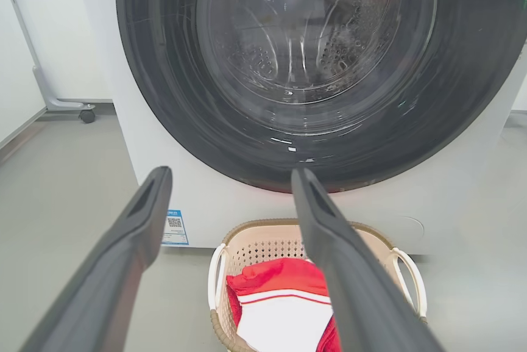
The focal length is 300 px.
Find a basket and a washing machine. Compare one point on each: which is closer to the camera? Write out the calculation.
Basket: pixel (265, 240), depth ≈ 53.5 cm
Washing machine: pixel (312, 33), depth ≈ 41.3 cm
Compare the depths: 41.3 < 53.5
Answer: washing machine
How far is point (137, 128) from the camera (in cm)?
47.6
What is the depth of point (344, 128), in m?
0.43
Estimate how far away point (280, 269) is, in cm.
48.7
